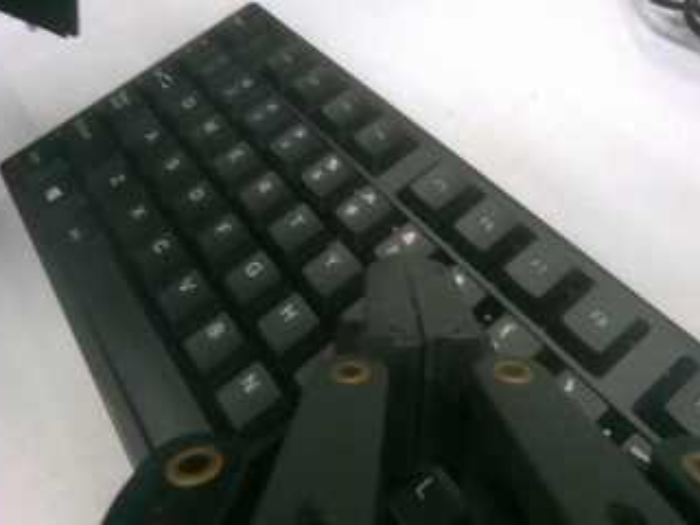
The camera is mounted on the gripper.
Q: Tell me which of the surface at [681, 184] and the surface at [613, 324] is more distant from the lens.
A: The surface at [681, 184].
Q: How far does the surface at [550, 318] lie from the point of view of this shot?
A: 119mm.
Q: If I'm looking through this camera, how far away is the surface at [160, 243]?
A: 153mm.
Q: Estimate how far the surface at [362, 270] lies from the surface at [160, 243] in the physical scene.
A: 67mm.
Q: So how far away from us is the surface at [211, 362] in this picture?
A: 130mm.
